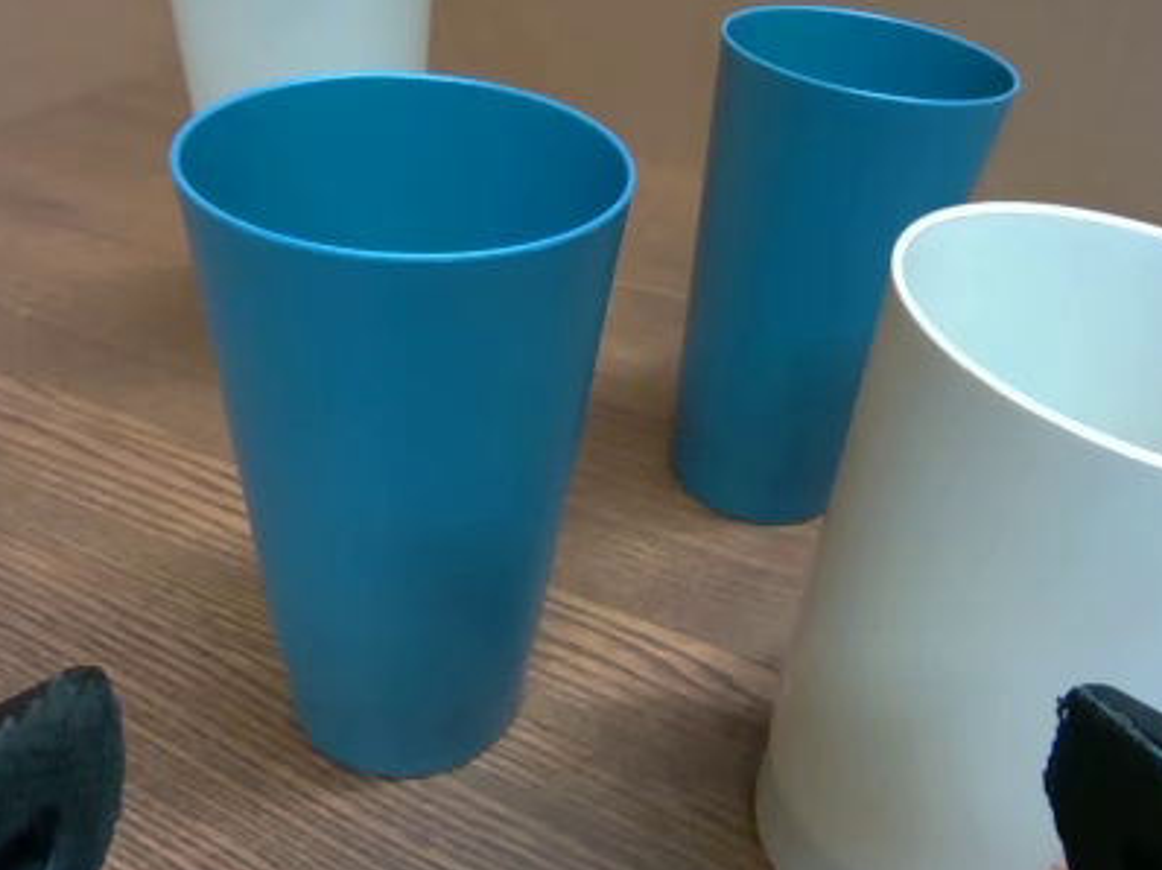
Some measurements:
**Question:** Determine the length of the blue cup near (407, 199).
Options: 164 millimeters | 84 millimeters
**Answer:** 164 millimeters

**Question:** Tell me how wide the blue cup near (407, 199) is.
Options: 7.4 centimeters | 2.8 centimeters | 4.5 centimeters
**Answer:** 7.4 centimeters

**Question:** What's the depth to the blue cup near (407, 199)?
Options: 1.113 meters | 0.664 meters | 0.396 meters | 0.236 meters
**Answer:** 0.236 meters

